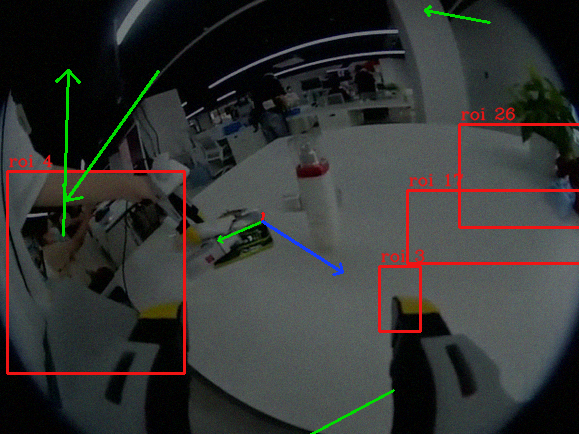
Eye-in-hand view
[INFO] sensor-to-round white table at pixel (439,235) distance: 22.8cm.
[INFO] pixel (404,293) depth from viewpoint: 18.4cm.
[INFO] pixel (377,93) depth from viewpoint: 275.0cm.
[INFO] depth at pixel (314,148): 21.8cm.
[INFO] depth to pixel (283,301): 23.0cm.
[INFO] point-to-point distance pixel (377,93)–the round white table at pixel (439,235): 367.8cm.
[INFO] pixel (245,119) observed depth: 321.3cm.
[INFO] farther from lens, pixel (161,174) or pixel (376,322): Pixel (161,174).
